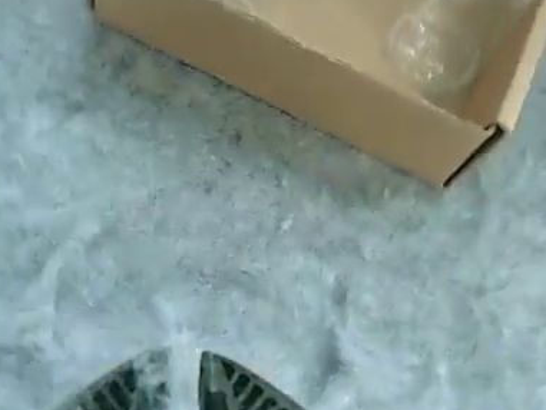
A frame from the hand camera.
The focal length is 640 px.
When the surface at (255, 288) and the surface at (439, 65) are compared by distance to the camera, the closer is the surface at (255, 288).
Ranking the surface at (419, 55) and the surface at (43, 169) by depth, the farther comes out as the surface at (419, 55).
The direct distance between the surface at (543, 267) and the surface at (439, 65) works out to 9 cm.
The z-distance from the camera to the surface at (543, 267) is 24 cm.
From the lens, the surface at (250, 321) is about 21 cm away.
